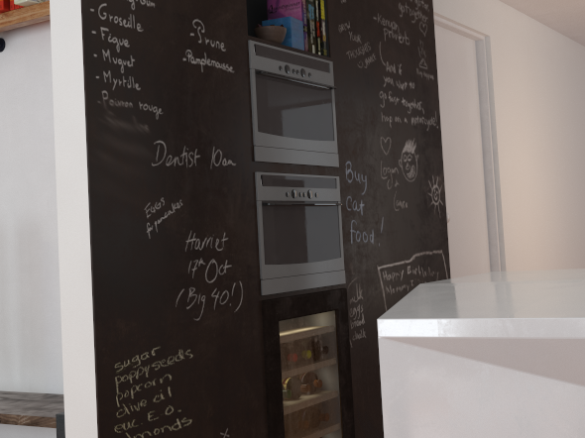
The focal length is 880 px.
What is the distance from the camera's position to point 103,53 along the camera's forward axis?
2.75m

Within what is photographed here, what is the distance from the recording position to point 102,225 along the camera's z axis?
2709 mm

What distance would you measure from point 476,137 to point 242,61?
2.41 m

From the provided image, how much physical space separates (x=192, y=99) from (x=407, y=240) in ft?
5.27

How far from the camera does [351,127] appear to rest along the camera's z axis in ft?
12.9

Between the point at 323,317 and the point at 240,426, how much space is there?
64 centimetres

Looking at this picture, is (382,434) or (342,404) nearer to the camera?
(342,404)

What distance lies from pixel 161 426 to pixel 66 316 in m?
0.47

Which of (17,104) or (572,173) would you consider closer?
(17,104)

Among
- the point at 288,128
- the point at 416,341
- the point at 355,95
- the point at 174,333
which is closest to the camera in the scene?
the point at 416,341

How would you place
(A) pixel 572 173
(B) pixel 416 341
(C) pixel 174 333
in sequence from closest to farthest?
(B) pixel 416 341 < (C) pixel 174 333 < (A) pixel 572 173

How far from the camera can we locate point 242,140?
328cm

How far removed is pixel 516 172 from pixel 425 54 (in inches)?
54.2

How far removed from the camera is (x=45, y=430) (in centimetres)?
361

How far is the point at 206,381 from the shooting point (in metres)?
3.05

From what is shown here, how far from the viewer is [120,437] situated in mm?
2723

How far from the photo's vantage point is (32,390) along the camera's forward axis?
3656 millimetres

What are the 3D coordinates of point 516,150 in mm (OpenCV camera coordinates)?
(1459, -449, 5629)

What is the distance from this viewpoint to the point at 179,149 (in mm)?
3002

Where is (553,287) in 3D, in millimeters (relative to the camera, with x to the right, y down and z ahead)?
(550, 146, 1821)

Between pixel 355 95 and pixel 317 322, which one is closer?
pixel 317 322

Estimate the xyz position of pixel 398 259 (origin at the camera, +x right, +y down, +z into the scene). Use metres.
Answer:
(0.51, 0.19, 4.20)

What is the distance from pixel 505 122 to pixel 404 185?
1514 mm
